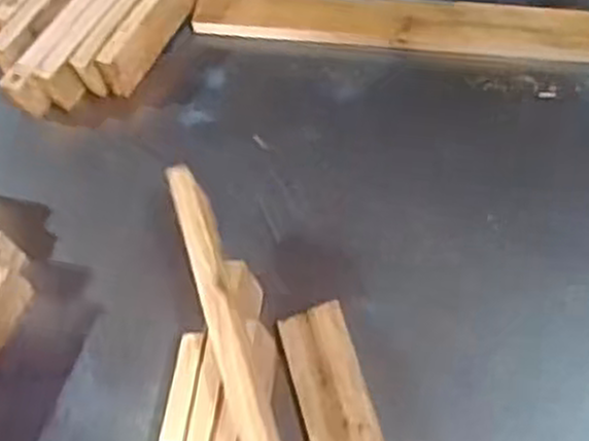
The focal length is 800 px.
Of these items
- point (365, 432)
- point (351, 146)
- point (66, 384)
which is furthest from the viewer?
point (351, 146)

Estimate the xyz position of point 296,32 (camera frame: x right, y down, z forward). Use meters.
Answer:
(0.003, -0.179, 0.758)

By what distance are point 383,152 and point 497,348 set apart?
0.20 metres

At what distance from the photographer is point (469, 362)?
0.60 meters

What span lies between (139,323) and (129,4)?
0.29 metres

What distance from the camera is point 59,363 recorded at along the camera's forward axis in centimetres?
64.1

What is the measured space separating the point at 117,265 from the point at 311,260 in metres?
0.15

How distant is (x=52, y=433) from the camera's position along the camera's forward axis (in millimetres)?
618

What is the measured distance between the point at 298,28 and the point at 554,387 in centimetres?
40.1

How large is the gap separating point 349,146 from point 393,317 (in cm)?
16.4

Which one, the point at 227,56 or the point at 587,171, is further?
the point at 227,56

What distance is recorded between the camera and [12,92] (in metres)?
0.71

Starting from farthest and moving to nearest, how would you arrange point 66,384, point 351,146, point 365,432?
point 351,146 → point 66,384 → point 365,432

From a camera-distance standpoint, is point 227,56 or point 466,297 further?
point 227,56

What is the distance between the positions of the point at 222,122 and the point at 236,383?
0.948 ft

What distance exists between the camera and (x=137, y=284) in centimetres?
66.0

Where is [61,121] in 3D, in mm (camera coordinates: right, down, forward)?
(-207, -90, 750)

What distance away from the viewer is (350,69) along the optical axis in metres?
0.74

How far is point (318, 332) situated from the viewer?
0.61 m

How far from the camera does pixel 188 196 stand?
0.58m

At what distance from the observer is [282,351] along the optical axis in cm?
61.1

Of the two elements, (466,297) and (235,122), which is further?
(235,122)

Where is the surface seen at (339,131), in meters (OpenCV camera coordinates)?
(0.041, -0.080, 0.715)
